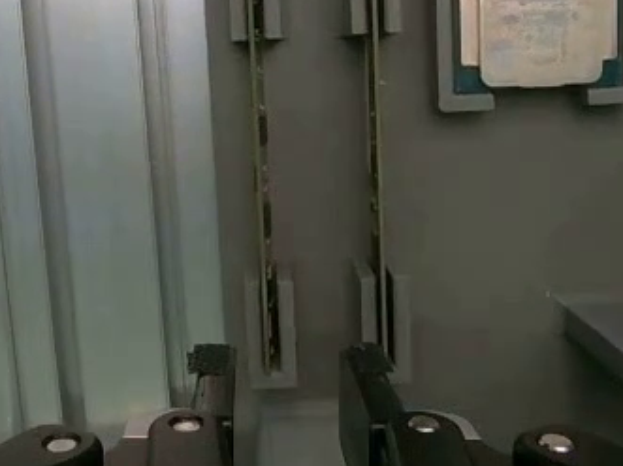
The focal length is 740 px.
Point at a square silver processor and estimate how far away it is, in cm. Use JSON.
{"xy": [539, 4], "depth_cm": 23.0}
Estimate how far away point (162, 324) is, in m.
0.264
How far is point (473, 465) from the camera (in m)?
0.094
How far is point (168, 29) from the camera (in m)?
0.254
